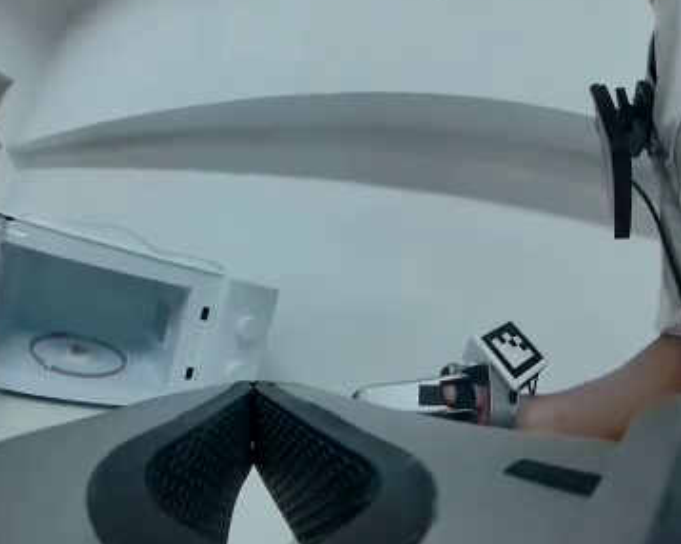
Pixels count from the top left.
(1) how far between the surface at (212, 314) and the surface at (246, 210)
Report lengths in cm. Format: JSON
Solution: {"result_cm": 46.5}
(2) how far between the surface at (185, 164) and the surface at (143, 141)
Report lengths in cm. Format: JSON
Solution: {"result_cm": 33.6}
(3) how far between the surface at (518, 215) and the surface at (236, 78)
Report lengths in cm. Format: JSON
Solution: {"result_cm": 81.3}
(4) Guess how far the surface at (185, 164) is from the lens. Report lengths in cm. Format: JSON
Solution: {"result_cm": 87.8}
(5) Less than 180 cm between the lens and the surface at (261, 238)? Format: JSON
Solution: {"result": true}
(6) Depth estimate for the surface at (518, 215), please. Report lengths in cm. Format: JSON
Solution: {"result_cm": 65.3}
